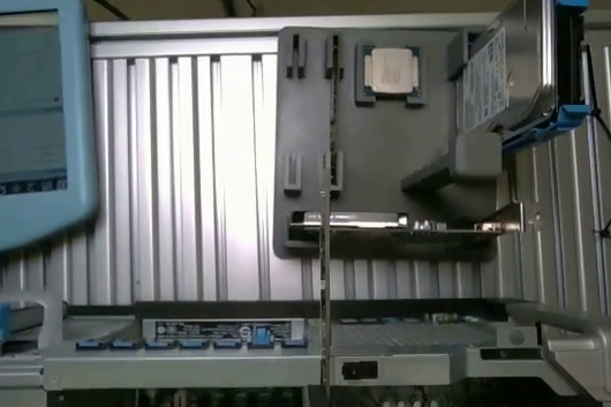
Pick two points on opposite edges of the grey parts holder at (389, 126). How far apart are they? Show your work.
Real span ≈ 21.5 cm
Edges: (383, 256), (387, 30)
Apparent span = √((387 − 383)² + (256 − 30)²) = 226 px
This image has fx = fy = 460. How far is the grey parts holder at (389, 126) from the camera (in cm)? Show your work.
Depth = focal length × real span / apparent span = 460 × 21.5 / 226 = 43.8 cm
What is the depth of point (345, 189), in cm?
41.9
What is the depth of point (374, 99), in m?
0.415
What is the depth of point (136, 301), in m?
0.403
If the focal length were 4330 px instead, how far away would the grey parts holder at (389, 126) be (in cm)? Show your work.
Depth = focal length × real span / apparent span = 4330 × 21.5 / 226 = 411.9 cm
